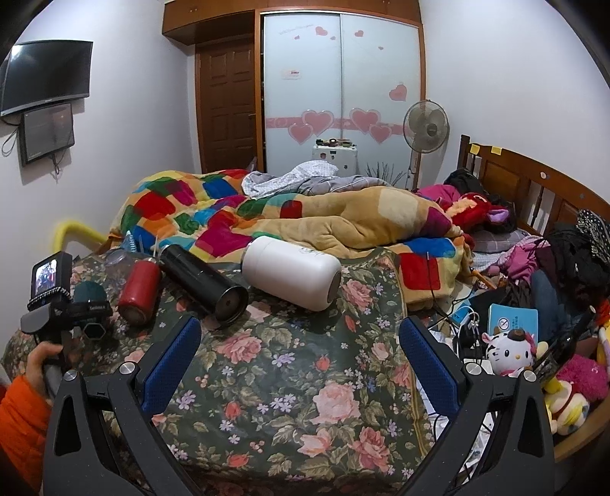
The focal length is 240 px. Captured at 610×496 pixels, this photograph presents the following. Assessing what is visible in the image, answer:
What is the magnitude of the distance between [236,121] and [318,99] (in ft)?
3.671

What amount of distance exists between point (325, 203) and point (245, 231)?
10.71 inches

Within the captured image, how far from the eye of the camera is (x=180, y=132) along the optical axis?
7.348 feet

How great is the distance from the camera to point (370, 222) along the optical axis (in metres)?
0.654

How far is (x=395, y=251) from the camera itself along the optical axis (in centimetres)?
58.8

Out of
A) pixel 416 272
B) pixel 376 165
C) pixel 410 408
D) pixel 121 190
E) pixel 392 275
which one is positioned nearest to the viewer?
pixel 410 408

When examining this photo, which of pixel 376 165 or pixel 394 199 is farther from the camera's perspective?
pixel 376 165

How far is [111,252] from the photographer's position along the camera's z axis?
351 millimetres

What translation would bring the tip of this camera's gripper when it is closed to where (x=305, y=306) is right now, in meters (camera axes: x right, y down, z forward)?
(0.010, 0.039, 0.194)

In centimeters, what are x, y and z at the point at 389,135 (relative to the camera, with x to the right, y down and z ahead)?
(85.2, -108.6, 188.2)

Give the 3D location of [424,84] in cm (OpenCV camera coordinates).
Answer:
(120.2, -158.2, 155.4)

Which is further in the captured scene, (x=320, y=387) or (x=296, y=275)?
(x=296, y=275)

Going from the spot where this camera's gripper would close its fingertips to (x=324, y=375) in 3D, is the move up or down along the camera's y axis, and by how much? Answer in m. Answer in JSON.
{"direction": "down", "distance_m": 0.112}

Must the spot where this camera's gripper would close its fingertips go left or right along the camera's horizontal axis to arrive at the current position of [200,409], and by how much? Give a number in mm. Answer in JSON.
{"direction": "left", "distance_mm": 114}

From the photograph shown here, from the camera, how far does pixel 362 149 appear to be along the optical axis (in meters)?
1.981

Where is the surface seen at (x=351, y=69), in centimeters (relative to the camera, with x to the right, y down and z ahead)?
(48.0, -162.0, 159.2)

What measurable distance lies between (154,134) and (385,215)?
2.218m

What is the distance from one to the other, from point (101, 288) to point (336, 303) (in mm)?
410

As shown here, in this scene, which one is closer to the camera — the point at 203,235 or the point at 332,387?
the point at 332,387

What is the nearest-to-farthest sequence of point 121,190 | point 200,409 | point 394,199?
point 200,409 → point 394,199 → point 121,190

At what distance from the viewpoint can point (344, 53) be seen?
1511 mm

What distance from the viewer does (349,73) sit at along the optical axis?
1.619 meters

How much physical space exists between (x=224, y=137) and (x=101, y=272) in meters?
2.427

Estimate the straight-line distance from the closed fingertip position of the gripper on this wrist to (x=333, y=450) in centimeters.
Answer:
17.7

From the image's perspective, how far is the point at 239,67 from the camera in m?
2.052

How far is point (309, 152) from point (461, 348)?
6.591 feet

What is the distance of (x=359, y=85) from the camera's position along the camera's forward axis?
167.2 cm
